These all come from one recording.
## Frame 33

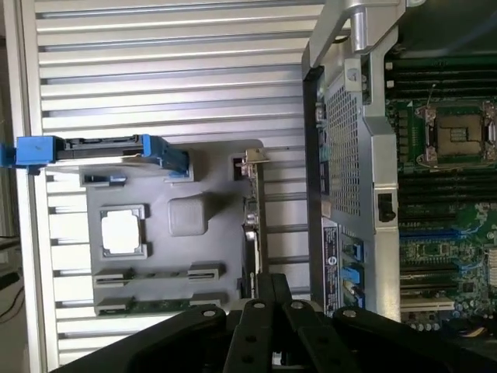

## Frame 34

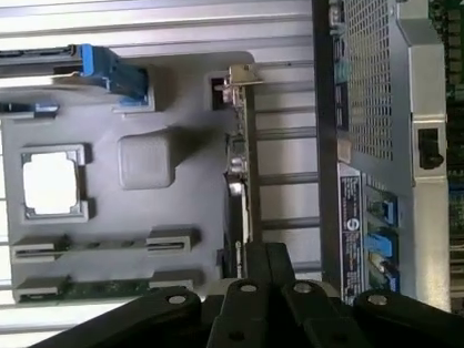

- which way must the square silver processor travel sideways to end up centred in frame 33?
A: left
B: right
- B
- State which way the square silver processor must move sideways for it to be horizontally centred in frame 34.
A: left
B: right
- B
